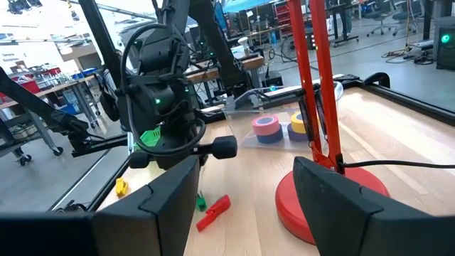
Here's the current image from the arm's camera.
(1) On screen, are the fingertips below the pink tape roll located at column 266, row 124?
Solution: Yes.
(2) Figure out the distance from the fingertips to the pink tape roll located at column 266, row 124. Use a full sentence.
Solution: The pink tape roll located at column 266, row 124 sits 37.6 cm from the gripper's fingertips.
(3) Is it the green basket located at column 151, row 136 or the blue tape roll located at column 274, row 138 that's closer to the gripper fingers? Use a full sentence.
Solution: Among the green basket and the blue tape roll located at column 274, row 138, the end effector's fingertips are closer to the green basket.
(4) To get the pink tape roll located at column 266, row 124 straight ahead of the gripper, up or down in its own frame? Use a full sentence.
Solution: In the gripper's frame, pointing straight at the pink tape roll located at column 266, row 124 requires the gripper to move down.
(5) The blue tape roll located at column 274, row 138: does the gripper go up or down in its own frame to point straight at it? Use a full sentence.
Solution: To aim directly at the blue tape roll located at column 274, row 138, the end effector must shift, in its own frame, down.
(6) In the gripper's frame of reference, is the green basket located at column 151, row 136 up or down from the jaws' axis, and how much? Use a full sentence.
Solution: The up/down offset of the green basket located at column 151, row 136 from the tool axis, in the tool frame, is 8.3 cm down.
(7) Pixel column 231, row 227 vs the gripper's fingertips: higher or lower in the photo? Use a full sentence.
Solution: Pixel column 231, row 227 is lower in the photo.
